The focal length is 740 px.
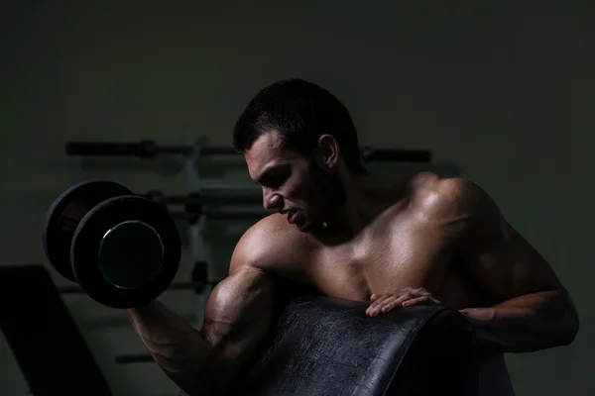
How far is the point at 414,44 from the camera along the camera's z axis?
135 inches

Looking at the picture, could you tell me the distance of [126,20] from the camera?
3088 mm

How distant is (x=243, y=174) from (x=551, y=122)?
1.54 meters

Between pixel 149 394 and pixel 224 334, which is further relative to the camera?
pixel 149 394

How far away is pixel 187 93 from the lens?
313cm

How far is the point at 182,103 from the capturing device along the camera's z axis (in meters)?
3.12

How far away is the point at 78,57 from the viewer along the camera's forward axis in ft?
9.91

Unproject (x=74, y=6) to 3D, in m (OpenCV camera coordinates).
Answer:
(-0.92, -0.79, 3.03)

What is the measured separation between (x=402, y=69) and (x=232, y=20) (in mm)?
817

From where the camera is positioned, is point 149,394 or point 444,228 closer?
point 444,228

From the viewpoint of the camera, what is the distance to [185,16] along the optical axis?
3.15 meters

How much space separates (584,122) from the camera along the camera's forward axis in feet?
11.8

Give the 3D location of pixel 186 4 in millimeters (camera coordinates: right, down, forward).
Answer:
(-474, -832, 3158)

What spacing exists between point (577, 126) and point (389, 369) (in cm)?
297

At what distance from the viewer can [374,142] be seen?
3361 millimetres

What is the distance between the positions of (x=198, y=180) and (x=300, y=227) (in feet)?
5.34

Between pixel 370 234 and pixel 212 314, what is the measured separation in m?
0.35

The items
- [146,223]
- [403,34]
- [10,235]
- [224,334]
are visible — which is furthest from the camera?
[403,34]

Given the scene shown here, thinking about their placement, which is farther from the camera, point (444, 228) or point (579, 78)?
point (579, 78)

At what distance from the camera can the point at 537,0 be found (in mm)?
3602

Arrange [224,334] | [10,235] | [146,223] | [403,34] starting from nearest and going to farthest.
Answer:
[146,223], [224,334], [10,235], [403,34]

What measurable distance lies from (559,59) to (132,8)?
6.70 feet

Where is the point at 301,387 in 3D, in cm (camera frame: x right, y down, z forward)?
(1, 29, 114)
